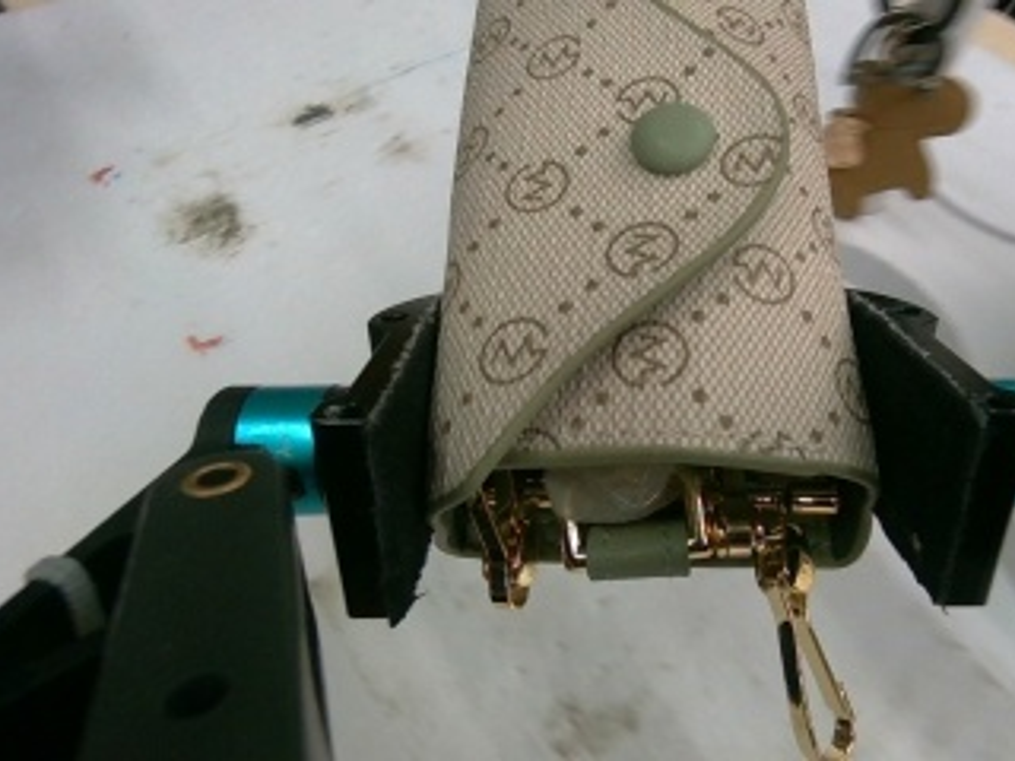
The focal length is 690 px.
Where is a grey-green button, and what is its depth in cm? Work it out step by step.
Pixel: (677, 128)
Edges: (632, 137), (715, 137)
Apparent span = 715 - 632 = 83 px
True span ~ 1.1 cm
Distance = focal length * true span / apparent span = 690 * 1.1 / 83 = 9.1 cm
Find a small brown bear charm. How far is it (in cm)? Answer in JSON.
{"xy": [899, 115], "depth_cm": 20.4}
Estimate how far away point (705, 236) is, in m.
0.090
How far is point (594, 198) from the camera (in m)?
0.093
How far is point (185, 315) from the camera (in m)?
0.221
